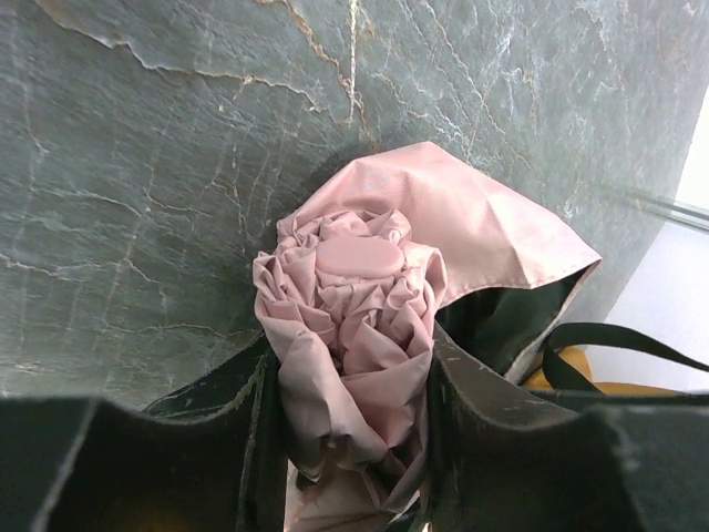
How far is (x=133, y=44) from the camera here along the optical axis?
8.8 centimetres

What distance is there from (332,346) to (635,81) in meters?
0.333

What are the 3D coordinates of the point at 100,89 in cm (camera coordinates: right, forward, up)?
(-5.3, 8.7, 3.6)

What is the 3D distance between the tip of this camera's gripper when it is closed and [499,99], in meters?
0.124

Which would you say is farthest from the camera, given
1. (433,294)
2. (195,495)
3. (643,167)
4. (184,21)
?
(643,167)

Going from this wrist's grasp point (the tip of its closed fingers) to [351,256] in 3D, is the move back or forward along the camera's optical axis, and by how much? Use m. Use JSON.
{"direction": "back", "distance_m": 0.038}

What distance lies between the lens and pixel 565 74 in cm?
23.1

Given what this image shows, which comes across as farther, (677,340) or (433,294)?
(677,340)

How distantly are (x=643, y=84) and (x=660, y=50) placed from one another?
0.026m

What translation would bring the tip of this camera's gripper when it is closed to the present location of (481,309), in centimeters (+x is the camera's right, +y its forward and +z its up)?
(5.0, 2.3, 0.3)

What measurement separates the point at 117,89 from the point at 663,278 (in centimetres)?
87.7

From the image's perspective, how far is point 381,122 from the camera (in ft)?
0.487

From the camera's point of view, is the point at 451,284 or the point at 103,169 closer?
the point at 103,169

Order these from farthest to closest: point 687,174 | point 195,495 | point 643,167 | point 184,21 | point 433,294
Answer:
1. point 687,174
2. point 643,167
3. point 433,294
4. point 184,21
5. point 195,495

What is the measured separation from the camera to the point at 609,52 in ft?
0.857

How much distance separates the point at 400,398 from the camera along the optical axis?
0.329 feet

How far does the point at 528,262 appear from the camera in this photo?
12.8 cm

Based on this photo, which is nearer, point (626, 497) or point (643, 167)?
point (626, 497)

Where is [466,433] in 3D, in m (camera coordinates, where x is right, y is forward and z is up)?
(0.015, 0.063, -0.024)

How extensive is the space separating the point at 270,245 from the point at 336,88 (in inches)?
2.03

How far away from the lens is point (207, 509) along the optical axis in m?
0.058

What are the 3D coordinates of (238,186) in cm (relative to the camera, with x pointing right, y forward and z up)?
(-3.4, 12.0, 2.2)

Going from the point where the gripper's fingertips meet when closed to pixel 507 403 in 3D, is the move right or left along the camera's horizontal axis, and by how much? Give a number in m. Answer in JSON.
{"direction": "right", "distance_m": 0.027}

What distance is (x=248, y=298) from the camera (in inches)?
5.51

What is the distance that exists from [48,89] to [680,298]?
884mm

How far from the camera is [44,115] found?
8.3 centimetres

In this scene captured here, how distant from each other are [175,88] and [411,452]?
10.2 centimetres
